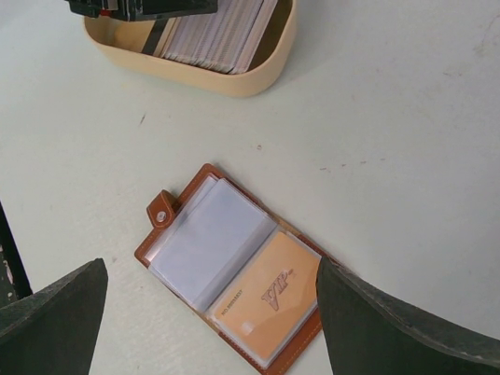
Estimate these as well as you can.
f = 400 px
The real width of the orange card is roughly 61 millimetres.
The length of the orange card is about 91 millimetres.
